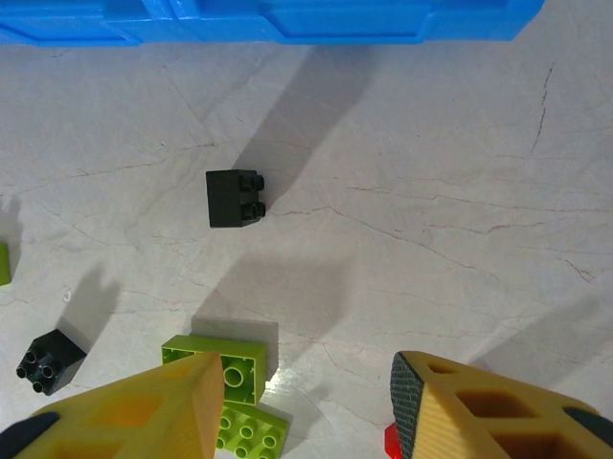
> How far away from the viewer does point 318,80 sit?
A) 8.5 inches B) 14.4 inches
A
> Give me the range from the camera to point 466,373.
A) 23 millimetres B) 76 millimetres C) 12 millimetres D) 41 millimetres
B
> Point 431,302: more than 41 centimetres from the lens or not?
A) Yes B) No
B
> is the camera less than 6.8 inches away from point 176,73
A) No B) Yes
A
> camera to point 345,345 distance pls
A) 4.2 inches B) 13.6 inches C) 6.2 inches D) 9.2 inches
D
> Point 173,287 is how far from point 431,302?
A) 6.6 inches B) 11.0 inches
A
